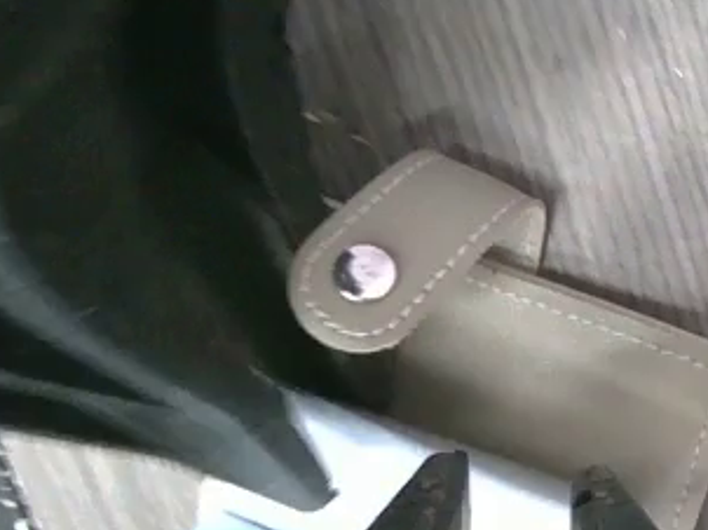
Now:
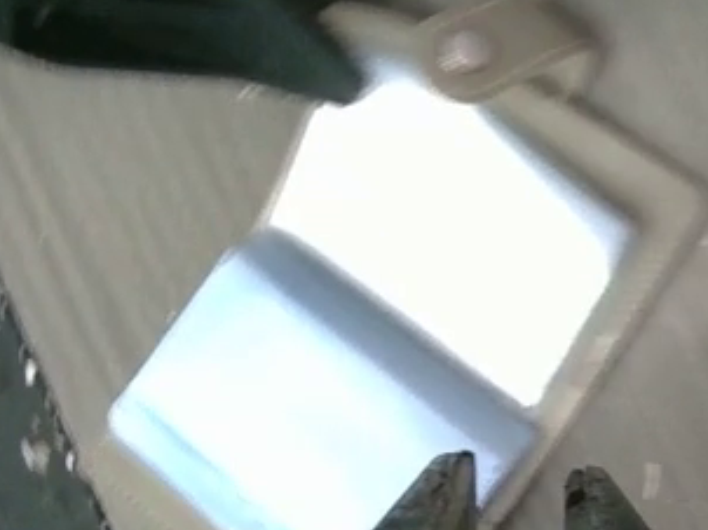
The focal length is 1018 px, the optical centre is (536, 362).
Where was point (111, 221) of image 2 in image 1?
hidden
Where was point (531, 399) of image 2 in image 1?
out of view
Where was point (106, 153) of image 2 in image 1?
hidden
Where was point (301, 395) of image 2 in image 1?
out of view
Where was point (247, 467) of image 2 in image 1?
out of view
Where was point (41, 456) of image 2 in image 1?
out of view
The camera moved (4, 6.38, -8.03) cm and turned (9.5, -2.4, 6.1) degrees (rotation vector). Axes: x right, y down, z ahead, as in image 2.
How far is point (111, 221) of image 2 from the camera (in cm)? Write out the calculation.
Same point in image 1: hidden, so can't triangulate
Estimated depth ≈ 30.2 cm
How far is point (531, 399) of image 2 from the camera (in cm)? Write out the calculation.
Same point in image 1: out of view, so can't triangulate
Estimated depth ≈ 26.1 cm
